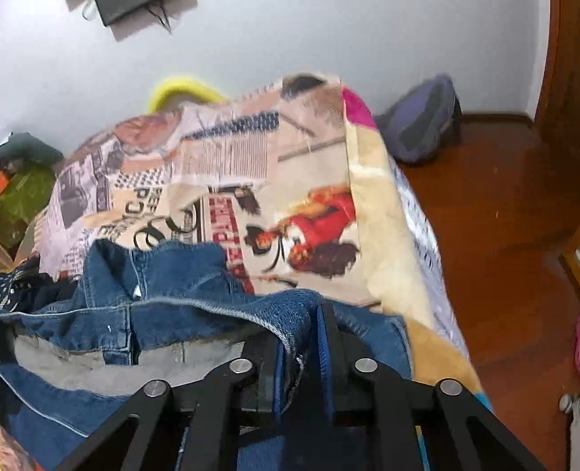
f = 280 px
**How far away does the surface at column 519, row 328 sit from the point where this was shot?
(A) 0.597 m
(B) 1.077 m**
A

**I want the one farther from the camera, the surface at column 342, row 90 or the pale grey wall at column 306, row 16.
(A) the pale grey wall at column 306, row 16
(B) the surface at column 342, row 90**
A

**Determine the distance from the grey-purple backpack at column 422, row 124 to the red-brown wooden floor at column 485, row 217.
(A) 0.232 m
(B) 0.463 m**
B

